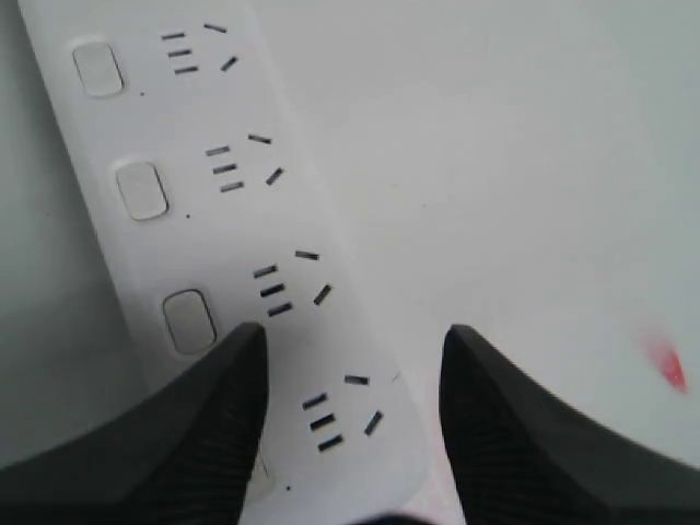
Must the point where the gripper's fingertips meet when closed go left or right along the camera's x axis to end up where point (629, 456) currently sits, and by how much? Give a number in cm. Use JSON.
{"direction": "right", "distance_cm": 3.3}

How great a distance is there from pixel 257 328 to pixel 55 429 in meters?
0.094

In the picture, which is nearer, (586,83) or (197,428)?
(197,428)

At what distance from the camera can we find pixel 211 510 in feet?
0.256

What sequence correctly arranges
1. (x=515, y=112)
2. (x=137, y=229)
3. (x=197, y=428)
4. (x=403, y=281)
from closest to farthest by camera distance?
(x=197, y=428), (x=137, y=229), (x=403, y=281), (x=515, y=112)

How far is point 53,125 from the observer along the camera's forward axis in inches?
7.34

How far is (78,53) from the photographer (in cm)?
16.9

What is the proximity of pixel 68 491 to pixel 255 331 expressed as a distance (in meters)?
0.057

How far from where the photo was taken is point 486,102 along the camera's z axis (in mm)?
246

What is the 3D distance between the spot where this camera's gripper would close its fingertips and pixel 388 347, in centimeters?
5.2

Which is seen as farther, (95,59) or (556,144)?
(556,144)

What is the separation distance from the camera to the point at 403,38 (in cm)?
24.1

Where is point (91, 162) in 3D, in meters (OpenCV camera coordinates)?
(-0.077, -0.023, 0.162)

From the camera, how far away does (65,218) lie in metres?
0.180

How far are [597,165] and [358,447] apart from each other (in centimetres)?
17.7

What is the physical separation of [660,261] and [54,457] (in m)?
0.259

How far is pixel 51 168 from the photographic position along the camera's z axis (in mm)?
183

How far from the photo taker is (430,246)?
0.219 meters

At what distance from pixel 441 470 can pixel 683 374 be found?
0.124 m

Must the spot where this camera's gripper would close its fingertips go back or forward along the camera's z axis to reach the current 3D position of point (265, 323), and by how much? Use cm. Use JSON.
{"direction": "forward", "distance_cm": 4.2}

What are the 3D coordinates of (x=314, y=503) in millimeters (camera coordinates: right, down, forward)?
(-10, 74, 152)

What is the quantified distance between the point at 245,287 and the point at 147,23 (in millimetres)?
93

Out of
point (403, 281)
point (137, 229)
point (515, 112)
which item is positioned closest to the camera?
point (137, 229)

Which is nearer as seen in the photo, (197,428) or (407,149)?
(197,428)

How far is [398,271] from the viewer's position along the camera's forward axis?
212 millimetres

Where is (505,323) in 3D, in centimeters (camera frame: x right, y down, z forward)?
(6.4, 3.4, 22.0)

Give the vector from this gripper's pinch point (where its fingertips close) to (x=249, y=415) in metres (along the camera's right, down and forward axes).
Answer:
(-0.020, 0.000, -0.018)
